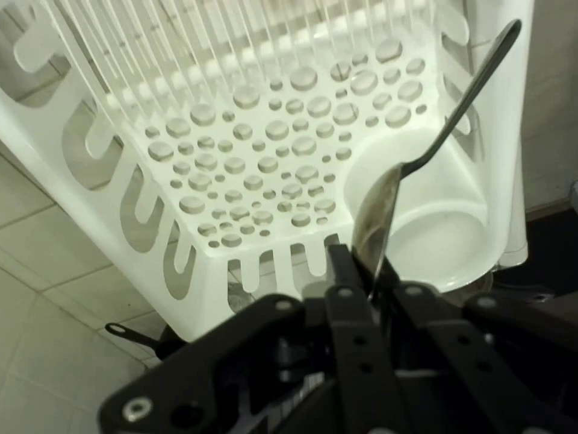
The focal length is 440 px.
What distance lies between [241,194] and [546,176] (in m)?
1.744

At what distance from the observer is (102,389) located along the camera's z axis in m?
0.645

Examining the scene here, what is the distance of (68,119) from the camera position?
13.19 inches

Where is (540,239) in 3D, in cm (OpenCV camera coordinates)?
(116.3, 10.5, 207.4)

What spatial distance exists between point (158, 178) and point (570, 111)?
1.651 metres

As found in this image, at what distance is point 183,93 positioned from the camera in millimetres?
383

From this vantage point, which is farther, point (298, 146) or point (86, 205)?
point (298, 146)

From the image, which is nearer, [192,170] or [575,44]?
[192,170]

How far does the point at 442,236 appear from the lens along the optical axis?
470 millimetres

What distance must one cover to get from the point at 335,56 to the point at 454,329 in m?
0.320

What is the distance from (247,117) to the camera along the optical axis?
41.5 cm

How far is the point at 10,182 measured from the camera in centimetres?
45.4

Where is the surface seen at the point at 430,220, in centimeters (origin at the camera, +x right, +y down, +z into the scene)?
(15.3, 0.4, 48.4)

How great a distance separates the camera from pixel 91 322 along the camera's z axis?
2.116ft

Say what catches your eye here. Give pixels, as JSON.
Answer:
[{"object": "spoon", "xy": [411, 167]}]

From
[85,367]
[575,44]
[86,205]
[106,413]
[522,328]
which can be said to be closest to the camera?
[106,413]

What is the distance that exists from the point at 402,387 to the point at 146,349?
0.705 m

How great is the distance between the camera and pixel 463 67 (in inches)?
13.66
